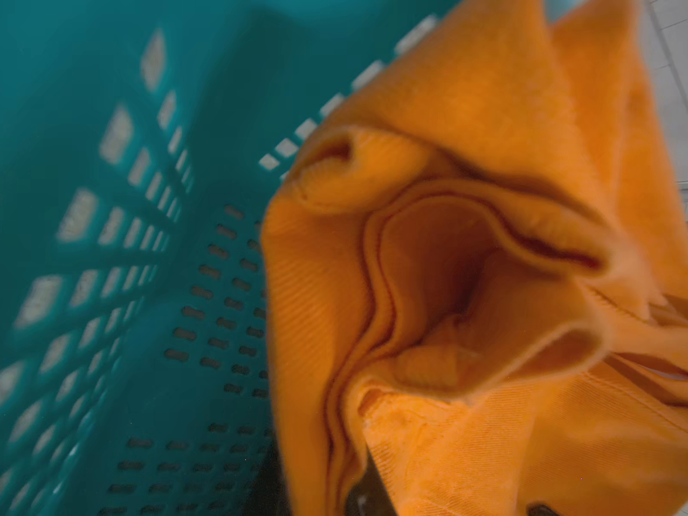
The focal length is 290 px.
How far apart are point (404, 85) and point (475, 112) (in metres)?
0.013

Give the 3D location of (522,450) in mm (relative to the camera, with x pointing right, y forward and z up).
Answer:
(85, 142, -86)

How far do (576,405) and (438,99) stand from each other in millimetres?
163

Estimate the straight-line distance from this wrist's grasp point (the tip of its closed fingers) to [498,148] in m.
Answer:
0.087

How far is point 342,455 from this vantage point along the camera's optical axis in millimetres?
64

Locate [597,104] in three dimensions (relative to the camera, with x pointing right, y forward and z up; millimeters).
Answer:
(54, 65, 31)

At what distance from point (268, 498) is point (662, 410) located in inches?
7.44

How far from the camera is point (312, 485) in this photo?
6.1 cm

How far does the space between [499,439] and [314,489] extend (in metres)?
0.109

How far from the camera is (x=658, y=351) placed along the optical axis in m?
0.133

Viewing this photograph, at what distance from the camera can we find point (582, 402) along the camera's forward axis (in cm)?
14.5

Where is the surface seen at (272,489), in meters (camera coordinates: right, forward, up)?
(-0.016, 0.061, -0.047)

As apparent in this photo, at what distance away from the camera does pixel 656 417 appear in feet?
0.477

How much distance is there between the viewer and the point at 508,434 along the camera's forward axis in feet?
0.440

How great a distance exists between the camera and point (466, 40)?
0.051 metres

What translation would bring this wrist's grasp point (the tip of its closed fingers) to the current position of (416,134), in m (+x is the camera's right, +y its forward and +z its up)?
(0.019, -0.037, 0.074)

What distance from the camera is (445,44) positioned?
0.168 feet

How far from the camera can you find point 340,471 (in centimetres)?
6.7

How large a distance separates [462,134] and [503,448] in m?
0.138
